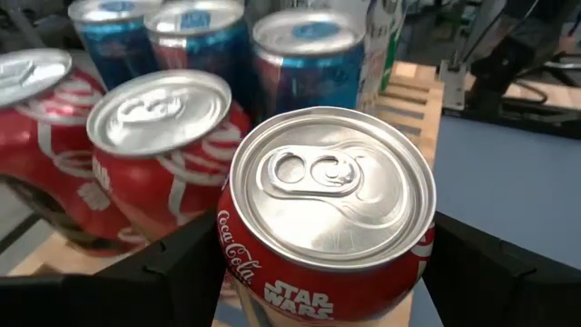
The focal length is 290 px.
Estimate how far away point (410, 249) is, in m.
0.075
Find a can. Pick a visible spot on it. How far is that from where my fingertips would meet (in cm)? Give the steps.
Where the fingertips would meet: pixel (320, 218), depth: about 11.0 cm
Can: pixel (324, 213), depth: about 7.7 cm
Forward = object depth - fingertip depth = 7.7 - 11.0 = -3.3 cm
Right of the fingertips: about -0.2 cm
Down from the fingertips: about -0.7 cm
Distance = sqrt(forward^2 + right^2 + down^2) = sqrt((-3.3)^2 + (-0.2)^2 + (-0.7)^2) = 3.4 cm
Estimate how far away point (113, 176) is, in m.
0.113
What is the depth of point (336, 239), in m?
0.073
